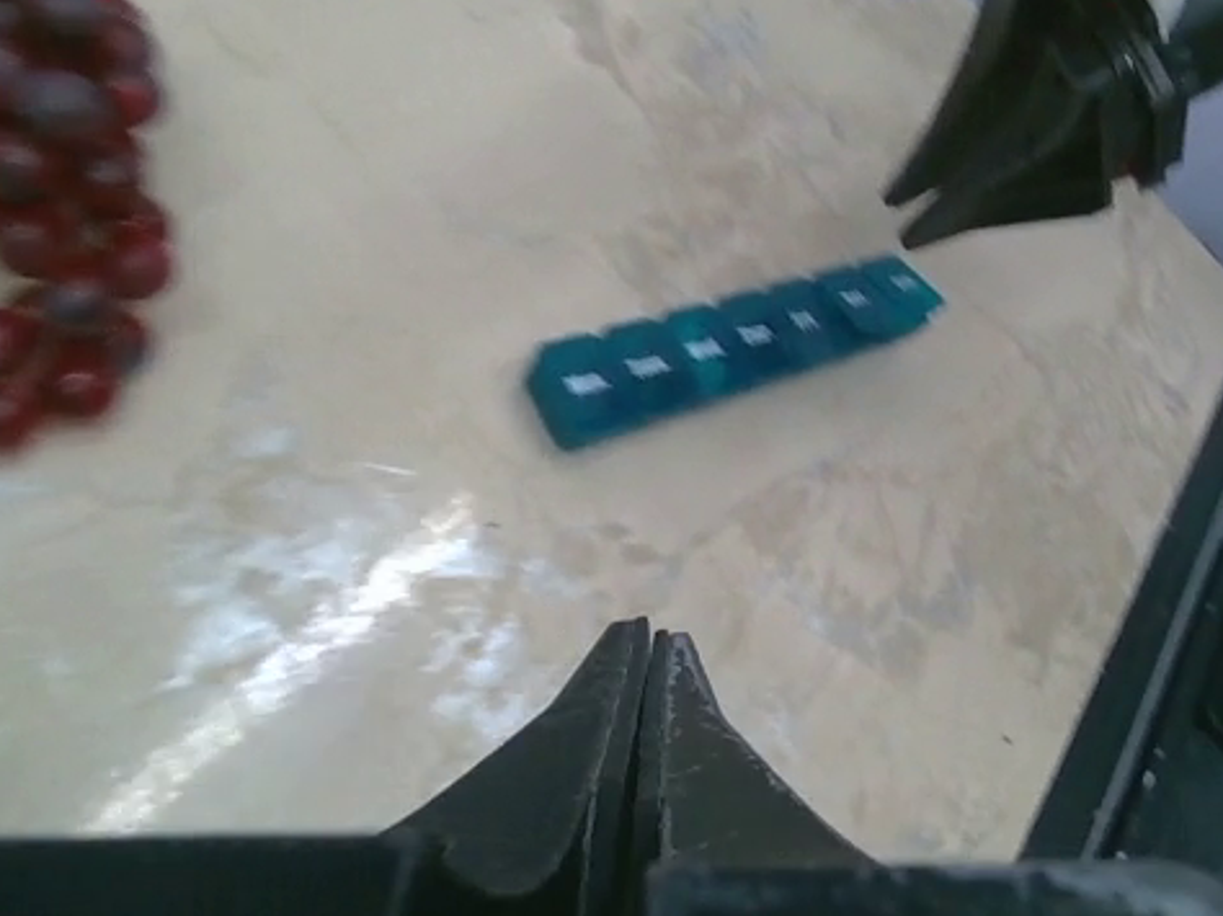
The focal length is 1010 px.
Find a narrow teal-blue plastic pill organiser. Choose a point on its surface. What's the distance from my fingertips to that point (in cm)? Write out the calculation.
Where the fingertips would meet: pixel (649, 652), depth ~ 14.8 cm
Narrow teal-blue plastic pill organiser: pixel (605, 385), depth ~ 37.3 cm
Ahead = object depth - fingertip depth = 37.3 - 14.8 = 22.5 cm
Right of the fingertips ~ -2.9 cm
Down from the fingertips ~ -6.1 cm
Total distance = sqrt(ahead**2 + right**2 + down**2) = sqrt(22.5**2 + (-2.9)**2 + (-6.1)**2) = 23.5 cm
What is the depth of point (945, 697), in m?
0.417
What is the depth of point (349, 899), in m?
0.033
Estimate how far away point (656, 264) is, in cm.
43.9
